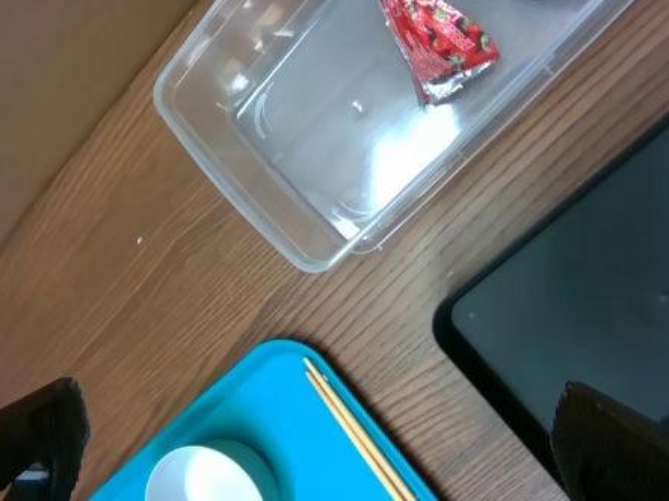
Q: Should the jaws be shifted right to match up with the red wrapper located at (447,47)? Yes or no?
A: yes
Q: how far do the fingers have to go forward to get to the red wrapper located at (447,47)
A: 12.3in
